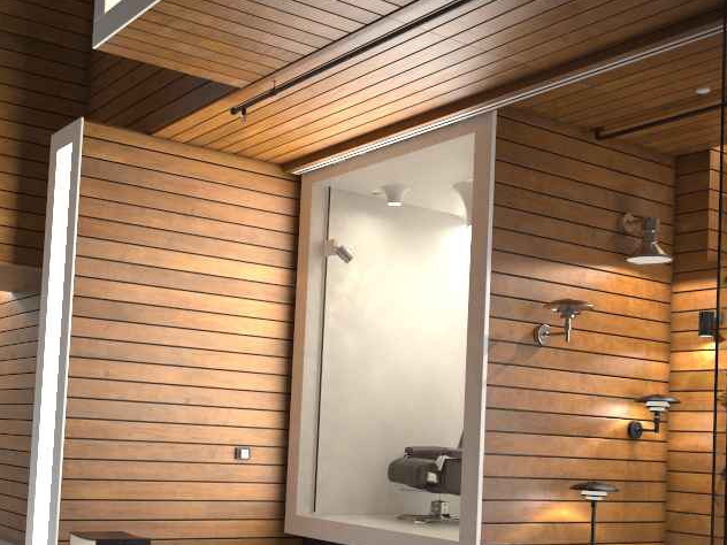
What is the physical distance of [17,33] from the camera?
25.6 feet

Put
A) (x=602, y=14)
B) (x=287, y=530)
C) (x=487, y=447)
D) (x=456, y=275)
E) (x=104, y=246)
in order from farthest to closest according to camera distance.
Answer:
(x=456, y=275) → (x=287, y=530) → (x=104, y=246) → (x=487, y=447) → (x=602, y=14)

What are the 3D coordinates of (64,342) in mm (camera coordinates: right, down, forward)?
(-1962, 452, 6582)

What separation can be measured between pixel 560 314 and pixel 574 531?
138 cm

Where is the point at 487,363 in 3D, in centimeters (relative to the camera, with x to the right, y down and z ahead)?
(72, 54, 599)

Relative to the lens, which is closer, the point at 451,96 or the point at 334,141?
the point at 451,96

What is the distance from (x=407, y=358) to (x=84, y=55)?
138 inches

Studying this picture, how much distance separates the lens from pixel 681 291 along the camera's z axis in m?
7.05

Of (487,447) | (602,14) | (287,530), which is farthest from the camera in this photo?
(287,530)

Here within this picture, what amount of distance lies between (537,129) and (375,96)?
1043 millimetres

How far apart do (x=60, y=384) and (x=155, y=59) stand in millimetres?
2264

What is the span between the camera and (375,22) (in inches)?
202

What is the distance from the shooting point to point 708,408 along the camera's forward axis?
6742mm

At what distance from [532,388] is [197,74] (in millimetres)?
2698

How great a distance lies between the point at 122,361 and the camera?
22.3ft

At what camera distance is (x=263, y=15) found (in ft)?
16.6

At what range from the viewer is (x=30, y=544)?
6684mm

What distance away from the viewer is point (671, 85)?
587 cm

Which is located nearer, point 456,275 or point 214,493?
point 214,493

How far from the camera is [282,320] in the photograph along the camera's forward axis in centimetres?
759

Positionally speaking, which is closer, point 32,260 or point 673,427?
point 673,427

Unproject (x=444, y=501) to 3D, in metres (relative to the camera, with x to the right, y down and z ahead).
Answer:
(0.60, 1.68, 7.41)

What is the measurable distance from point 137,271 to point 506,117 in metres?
2.63
